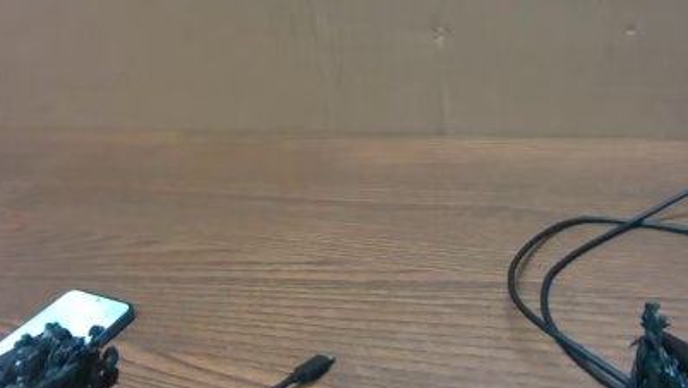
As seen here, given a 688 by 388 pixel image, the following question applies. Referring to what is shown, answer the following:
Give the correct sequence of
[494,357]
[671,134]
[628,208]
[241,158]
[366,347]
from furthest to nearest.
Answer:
[241,158], [671,134], [628,208], [366,347], [494,357]

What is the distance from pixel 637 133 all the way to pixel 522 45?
15.2 cm

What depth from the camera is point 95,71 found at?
82.3 cm

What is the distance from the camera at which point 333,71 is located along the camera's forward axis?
67.2 centimetres

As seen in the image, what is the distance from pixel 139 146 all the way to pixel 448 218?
18.80 inches

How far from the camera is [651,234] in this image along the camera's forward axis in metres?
0.425

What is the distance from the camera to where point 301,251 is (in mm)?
482

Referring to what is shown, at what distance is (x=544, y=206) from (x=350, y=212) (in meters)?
0.175

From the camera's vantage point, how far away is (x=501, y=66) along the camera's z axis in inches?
23.31

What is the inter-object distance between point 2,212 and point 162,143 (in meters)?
0.208

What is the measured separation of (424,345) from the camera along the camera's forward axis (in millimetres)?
364

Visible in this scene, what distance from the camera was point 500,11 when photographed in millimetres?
566

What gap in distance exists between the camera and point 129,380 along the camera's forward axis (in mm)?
380

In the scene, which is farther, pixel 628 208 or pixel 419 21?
pixel 419 21

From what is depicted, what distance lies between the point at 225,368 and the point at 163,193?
30.8 cm

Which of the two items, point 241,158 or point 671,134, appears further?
point 241,158

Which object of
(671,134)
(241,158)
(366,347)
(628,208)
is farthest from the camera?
(241,158)

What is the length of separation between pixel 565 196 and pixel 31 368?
478 millimetres

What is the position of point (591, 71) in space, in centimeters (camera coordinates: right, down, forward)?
(25.7, -12.7, 55.8)

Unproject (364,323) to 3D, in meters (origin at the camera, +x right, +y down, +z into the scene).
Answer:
(0.015, 0.089, 0.391)

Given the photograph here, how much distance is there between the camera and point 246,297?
0.438m

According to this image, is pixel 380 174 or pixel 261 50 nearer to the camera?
pixel 380 174

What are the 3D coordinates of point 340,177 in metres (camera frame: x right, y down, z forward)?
(-0.003, -0.018, 0.594)
